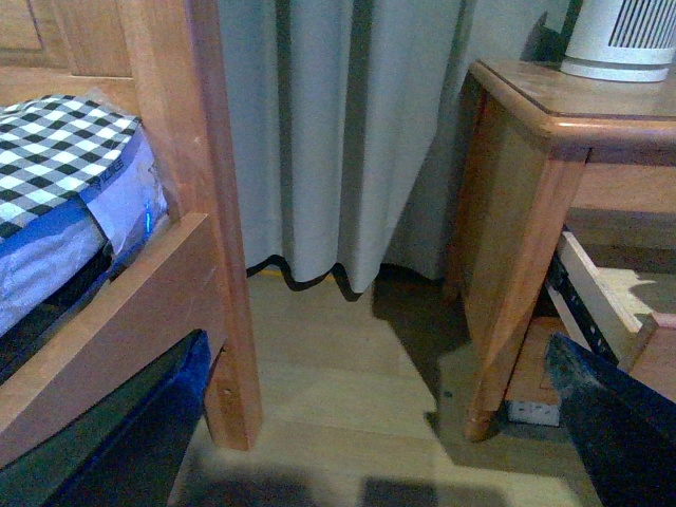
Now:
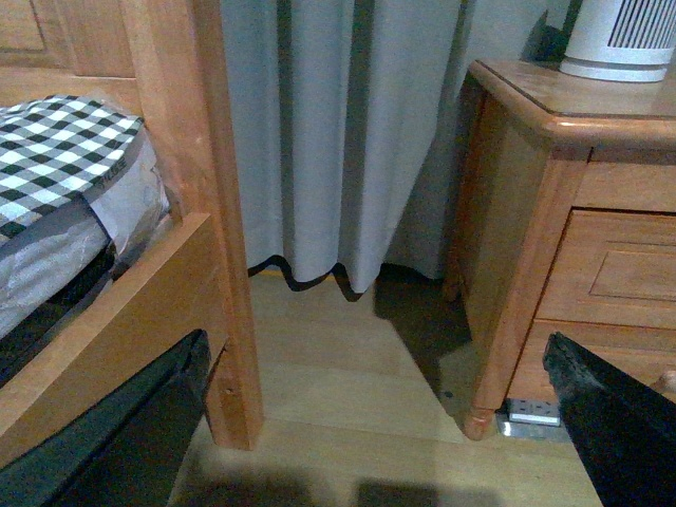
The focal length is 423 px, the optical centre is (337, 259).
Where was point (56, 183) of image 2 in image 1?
[52, 183]
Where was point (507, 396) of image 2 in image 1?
[506, 397]
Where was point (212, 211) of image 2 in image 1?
[210, 211]
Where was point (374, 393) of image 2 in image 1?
[373, 393]
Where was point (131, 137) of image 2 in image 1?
[128, 137]
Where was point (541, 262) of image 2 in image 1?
[540, 263]
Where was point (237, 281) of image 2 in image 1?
[235, 281]
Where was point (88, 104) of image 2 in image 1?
[85, 103]
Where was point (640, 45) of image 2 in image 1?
[641, 45]
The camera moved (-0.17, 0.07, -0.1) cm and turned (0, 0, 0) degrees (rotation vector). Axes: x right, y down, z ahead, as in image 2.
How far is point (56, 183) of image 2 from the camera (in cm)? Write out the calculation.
Match in image 1: (52, 183)
Lens distortion: small
Corrected for the turn = (52, 183) rotated by (0, 0, 0) degrees = (52, 183)
Parallax in x = 52 - 56 = -4 px, too small to triangulate
Estimated depth ≈ 27.6 cm
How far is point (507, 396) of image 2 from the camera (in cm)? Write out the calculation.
Match in image 1: (506, 397)
Lens distortion: small
Corrected for the turn = (506, 397) rotated by (0, 0, 0) degrees = (506, 397)
Parallax in x = 506 - 507 = -1 px, too small to triangulate
Estimated depth ≈ 59.1 cm
